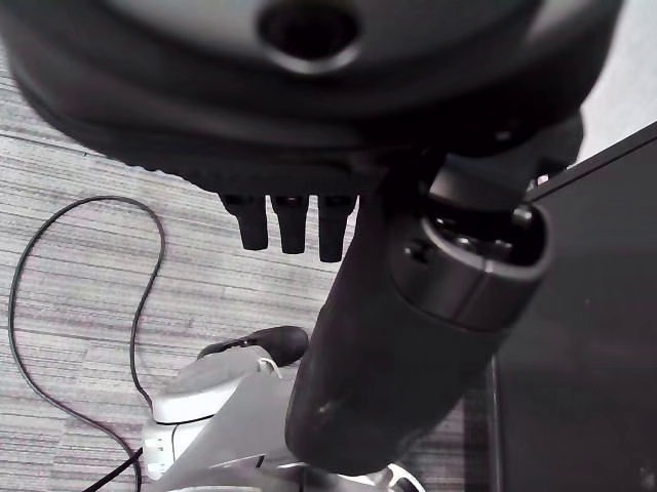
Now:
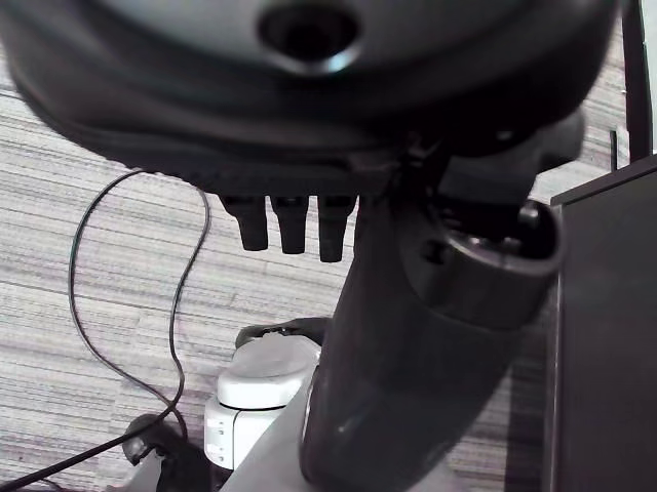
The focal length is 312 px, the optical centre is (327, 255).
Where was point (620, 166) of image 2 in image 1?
out of view
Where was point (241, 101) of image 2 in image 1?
on the gripper
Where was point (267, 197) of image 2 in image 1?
on the gripper
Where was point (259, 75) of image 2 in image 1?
on the gripper
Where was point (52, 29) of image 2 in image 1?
on the gripper
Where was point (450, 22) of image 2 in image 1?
on the gripper
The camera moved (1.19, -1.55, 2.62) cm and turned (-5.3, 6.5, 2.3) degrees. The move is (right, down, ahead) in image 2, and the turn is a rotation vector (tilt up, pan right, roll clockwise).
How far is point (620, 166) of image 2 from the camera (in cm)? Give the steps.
Same point in image 1: out of view, so can't triangulate
Depth ≈ 48.1 cm
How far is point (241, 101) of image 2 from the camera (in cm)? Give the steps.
Same point in image 1: it moves with the camera, so can't triangulate
Depth ≈ 4.3 cm
